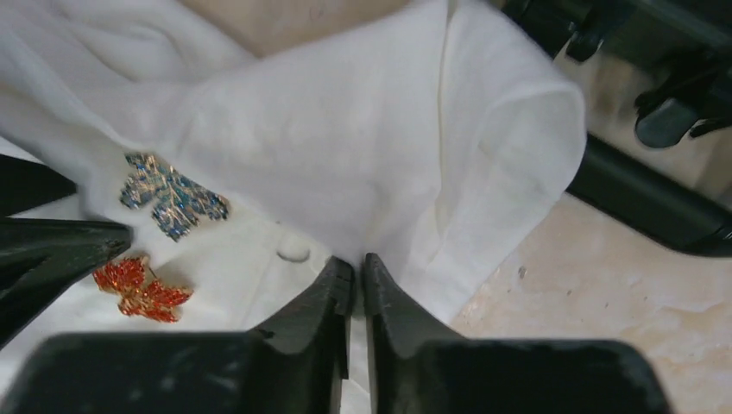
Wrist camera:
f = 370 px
Prompt: How much further along its pointing direction must the tool tip go to reach the level of the red brooch?
Response: 12mm

Prompt: quick check: the cloth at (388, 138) left or right of the tool tip
Options: right | left
Response: right

Prompt: is the red brooch on the gripper's right side
Options: No | Yes
Response: No

Prompt: Teleop check — nudging the hand 18mm forward, would it still be short of the cloth?
Options: No | Yes
Response: Yes

